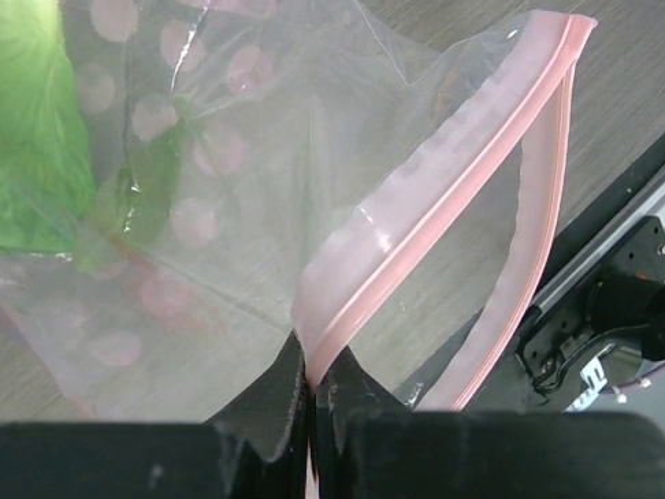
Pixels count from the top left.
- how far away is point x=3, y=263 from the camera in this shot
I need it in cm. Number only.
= 28.4
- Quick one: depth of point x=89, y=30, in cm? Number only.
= 30.1
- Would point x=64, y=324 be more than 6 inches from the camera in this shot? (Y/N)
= Y
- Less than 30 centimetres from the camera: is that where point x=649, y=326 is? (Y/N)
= N
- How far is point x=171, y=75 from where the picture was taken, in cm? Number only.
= 32.6
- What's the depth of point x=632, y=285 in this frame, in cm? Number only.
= 46.1
